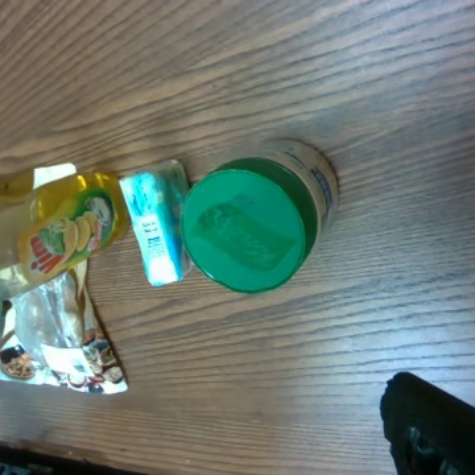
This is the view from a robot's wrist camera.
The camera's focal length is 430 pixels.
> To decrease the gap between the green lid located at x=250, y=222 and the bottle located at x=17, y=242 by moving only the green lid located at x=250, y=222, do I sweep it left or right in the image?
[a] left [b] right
[a]
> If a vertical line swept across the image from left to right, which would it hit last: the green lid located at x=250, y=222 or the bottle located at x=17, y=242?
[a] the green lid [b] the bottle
[a]
